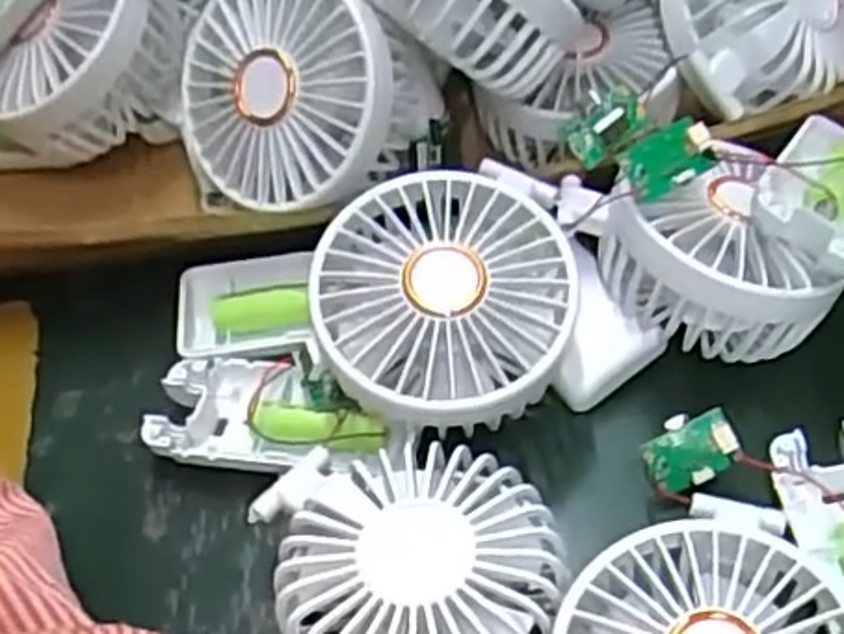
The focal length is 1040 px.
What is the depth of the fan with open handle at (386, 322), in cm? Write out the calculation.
Endpoints: (141, 426), (573, 333)
Actual size ≈ 15.4 cm
Size in pixels = sqrt((573 - 141)^2 + (426 - 333)^2) = 442 px
Distance from the camera = focal length * actual size / size in pixels = 1040 * 15.4 / 442 = 36.2 cm
